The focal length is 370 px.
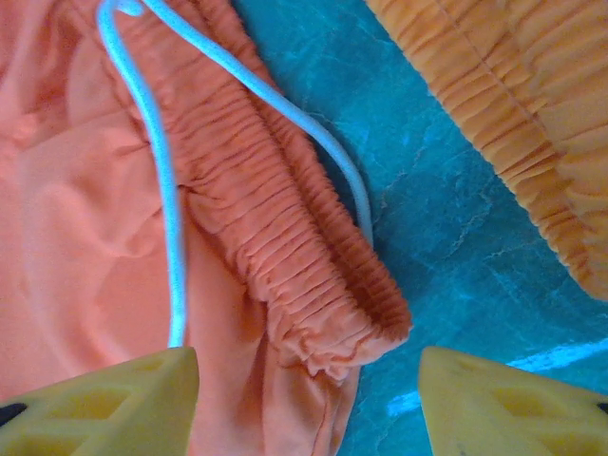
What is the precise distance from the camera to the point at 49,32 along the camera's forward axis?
14.4cm

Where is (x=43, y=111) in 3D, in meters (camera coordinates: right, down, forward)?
(-0.127, -0.054, 0.176)

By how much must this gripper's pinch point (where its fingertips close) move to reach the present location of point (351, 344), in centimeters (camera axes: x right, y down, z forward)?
(1.3, 0.0, 1.6)

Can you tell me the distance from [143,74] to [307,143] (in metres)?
0.061

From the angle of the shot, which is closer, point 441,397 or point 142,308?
point 441,397

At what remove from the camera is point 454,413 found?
7.4cm

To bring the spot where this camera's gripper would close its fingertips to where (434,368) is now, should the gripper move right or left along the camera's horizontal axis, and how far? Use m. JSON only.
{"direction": "right", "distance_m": 0.028}

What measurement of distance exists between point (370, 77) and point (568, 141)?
6.6cm

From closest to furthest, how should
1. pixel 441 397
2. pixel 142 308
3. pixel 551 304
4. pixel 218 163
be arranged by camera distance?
pixel 441 397 < pixel 551 304 < pixel 218 163 < pixel 142 308

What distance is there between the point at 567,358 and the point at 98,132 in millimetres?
172

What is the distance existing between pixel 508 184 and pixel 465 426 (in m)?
0.056

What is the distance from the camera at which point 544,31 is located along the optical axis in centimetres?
6.3

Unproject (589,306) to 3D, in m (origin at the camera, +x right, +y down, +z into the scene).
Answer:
(0.077, 0.022, 0.101)

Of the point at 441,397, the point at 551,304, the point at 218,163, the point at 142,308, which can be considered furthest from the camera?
the point at 142,308

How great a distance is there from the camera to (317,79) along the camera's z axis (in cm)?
12.2

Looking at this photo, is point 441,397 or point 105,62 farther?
point 105,62

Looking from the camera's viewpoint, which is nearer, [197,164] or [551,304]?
[551,304]

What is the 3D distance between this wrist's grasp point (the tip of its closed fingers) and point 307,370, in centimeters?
3.9

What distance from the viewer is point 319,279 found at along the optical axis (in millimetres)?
110

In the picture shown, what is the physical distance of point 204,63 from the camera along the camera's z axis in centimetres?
12.5

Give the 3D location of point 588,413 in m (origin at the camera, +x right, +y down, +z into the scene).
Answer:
(0.046, 0.031, 0.061)

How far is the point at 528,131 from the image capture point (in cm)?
8.6

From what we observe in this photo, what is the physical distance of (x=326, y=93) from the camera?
12.2 centimetres

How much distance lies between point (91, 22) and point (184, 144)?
61 mm

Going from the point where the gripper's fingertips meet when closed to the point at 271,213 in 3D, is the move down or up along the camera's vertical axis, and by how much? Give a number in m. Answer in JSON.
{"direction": "up", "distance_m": 0.039}

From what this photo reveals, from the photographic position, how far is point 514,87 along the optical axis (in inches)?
3.37
